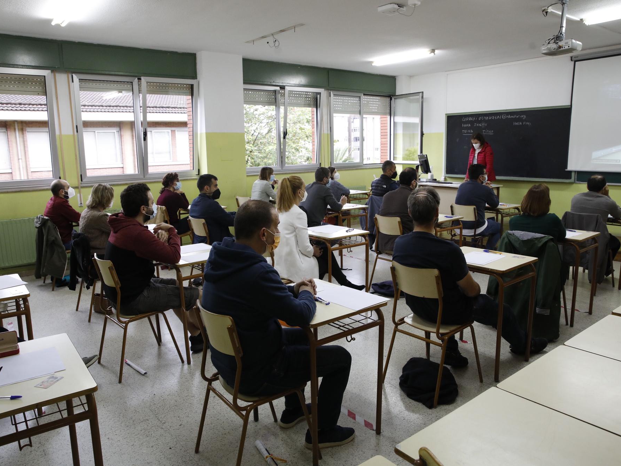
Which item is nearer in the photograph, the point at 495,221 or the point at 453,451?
the point at 453,451

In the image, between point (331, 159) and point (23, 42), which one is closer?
point (23, 42)

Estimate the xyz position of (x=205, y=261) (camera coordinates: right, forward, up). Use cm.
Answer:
(-75, 320, -21)

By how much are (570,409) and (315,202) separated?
3.77 metres

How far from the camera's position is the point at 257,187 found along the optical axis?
600cm

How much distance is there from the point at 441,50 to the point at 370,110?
8.54ft

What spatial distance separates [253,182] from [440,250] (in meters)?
5.42

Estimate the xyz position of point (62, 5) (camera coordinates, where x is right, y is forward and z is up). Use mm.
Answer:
(-2400, 4274, 2201)

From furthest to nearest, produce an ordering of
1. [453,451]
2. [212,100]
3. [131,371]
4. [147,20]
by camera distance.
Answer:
[212,100]
[147,20]
[131,371]
[453,451]

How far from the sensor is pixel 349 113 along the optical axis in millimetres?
8795

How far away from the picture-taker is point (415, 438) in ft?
3.64

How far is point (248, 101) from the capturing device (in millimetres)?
7445

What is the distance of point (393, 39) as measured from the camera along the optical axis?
5.95 metres

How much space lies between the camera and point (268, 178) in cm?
615

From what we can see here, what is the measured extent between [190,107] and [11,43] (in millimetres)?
2355

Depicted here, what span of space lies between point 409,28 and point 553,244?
3358mm

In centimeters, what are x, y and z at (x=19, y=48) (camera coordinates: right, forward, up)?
(-352, 535, 223)

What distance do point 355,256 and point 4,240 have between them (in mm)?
4490

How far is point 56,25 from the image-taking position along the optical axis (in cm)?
496

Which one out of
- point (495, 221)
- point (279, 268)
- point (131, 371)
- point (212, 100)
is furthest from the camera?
point (212, 100)

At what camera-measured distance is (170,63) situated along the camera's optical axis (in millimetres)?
6471

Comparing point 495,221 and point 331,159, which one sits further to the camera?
point 331,159

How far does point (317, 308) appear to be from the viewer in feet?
6.96
